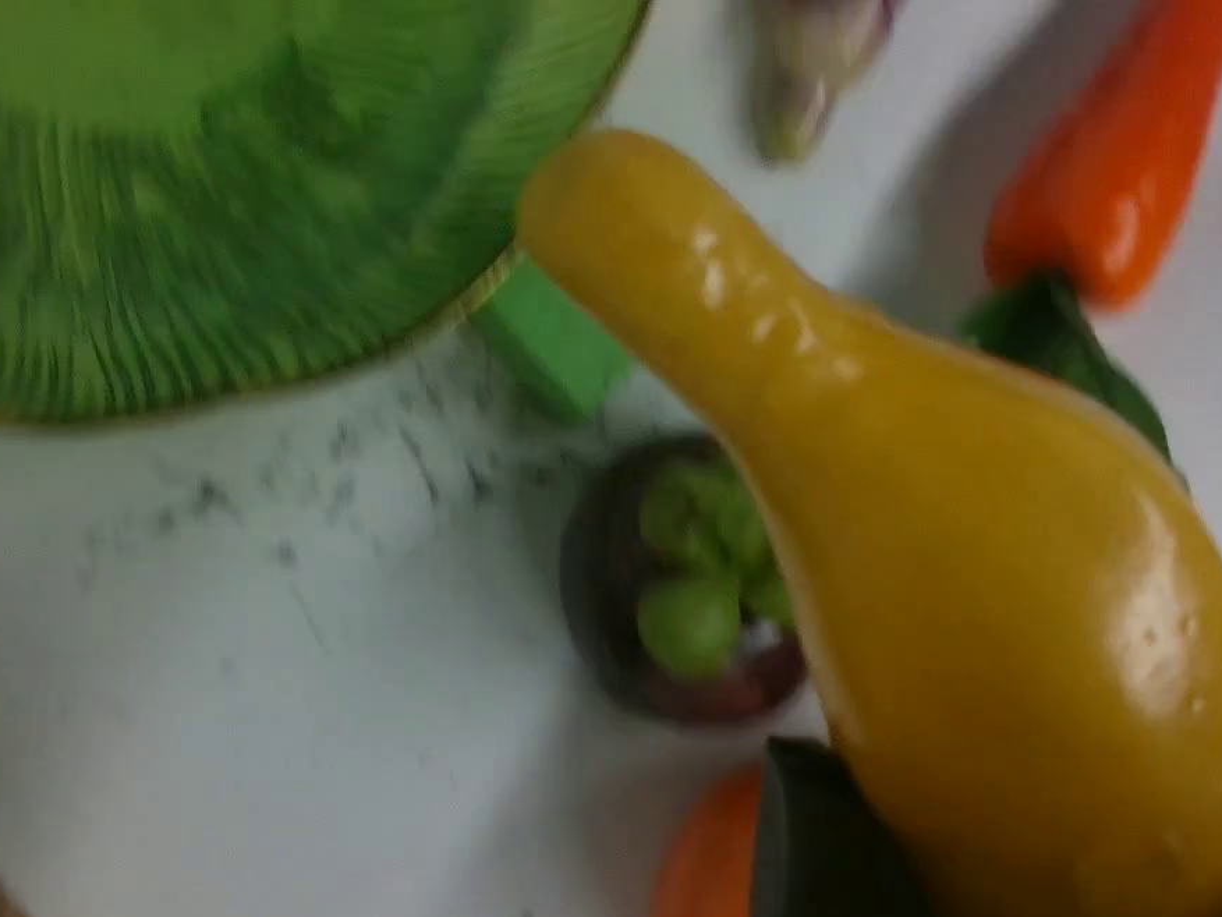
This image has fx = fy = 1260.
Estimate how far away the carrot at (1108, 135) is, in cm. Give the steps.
Actual span ≈ 3.4 cm
Opposite edges: (1059, 118), (1197, 167)
Span in pixels = √((1197 − 1059)² + (167 − 118)²) = 146 px
Depth = focal length × actual span ÷ span in pixels = 1260 × 3.4 ÷ 146 = 29.3 cm
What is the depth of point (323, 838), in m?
0.302
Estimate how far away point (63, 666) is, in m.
0.297
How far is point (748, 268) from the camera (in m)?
0.092
